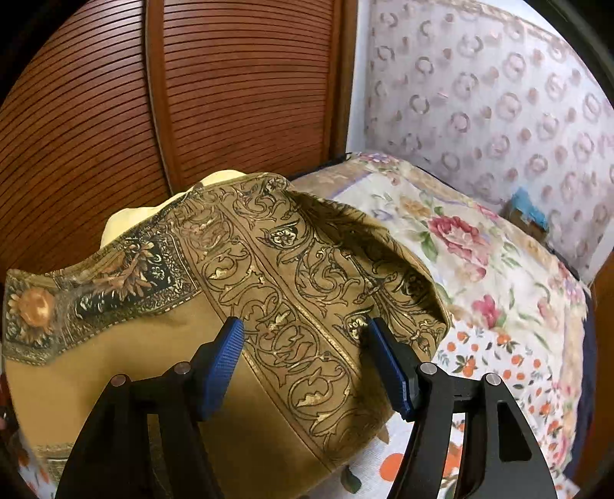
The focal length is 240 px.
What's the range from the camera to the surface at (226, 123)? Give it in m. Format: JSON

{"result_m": 0.618}

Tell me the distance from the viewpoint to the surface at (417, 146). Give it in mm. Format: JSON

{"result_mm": 1352}

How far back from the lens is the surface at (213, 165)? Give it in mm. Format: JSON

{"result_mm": 677}

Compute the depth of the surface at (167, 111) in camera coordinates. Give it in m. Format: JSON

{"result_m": 0.458}

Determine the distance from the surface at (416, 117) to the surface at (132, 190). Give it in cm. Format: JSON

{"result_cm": 160.9}

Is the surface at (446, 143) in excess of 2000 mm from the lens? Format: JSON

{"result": false}

